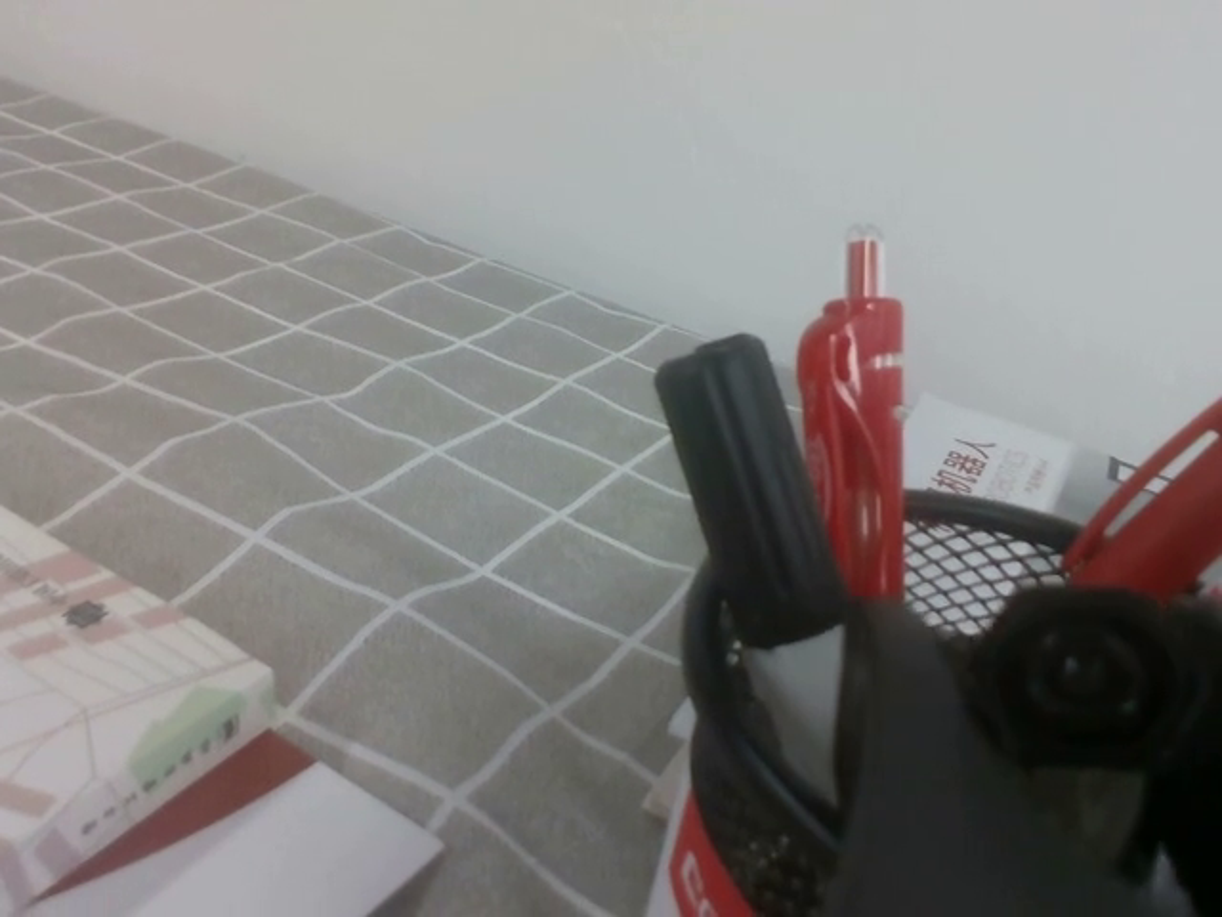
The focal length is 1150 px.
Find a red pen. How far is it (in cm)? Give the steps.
Position in the image: (850, 352)
Endpoints: (804, 414), (898, 414)
Size in pixels = 898 - 804 = 94 px
True size ≈ 1.3 cm
Depth = focal length · true size / size in pixels = 1150 · 1.3 / 94 = 15.9 cm
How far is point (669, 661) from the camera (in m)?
0.296
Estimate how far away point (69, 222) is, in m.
0.495
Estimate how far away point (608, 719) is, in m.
0.275
